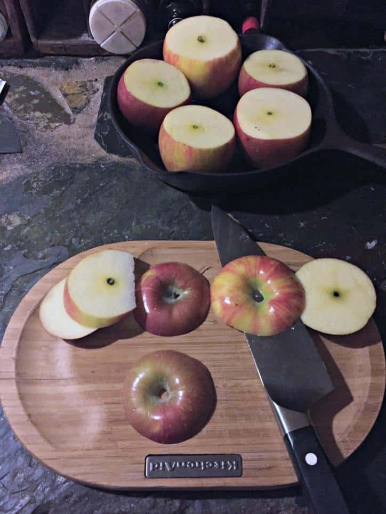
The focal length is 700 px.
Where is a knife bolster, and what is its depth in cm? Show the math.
Pixel: (289, 418)
Edge pixels: (273, 411), (307, 426)
Apparent size = √((307 - 273)² + (426 - 411)²) = 37 px
Actual size ≈ 2.7 cm
Depth = focal length · actual size / apparent size = 700 · 2.7 / 37 = 51.1 cm
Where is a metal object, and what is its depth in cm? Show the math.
Pixel: (288, 380)
Edge pixels: (214, 205), (339, 512)
Apparent size = √((339 - 214)² + (512 - 205)²) = 331 px
Actual size ≈ 25.0 cm
Depth = focal length · actual size / apparent size = 700 · 25.0 / 331 = 52.9 cm
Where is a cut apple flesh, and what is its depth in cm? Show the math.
Pixel: (336, 296)
Edge pixels: (307, 262), (362, 327)
Apparent size = √((362 - 307)² + (327 - 262)²) = 85 px
Actual size ≈ 6.7 cm
Depth = focal length · actual size / apparent size = 700 · 6.7 / 85 = 55.2 cm
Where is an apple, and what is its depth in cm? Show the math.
Pixel: (257, 295)
Edge pixels: (210, 286), (303, 304)
Apparent size = √((303 - 210)² + (304 - 286)²) = 95 px
Actual size ≈ 7.5 cm
Depth = focal length · actual size / apparent size = 700 · 7.5 / 95 = 55.3 cm
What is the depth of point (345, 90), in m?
0.749
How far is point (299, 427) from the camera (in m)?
0.506
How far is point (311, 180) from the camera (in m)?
0.665
